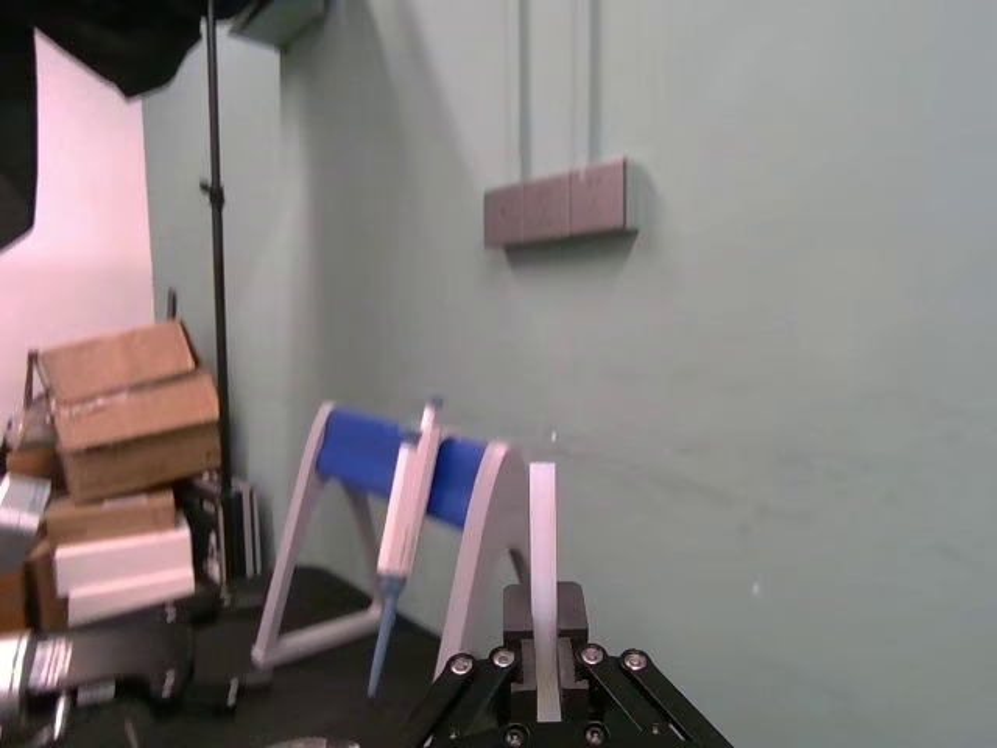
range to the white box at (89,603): 155 cm
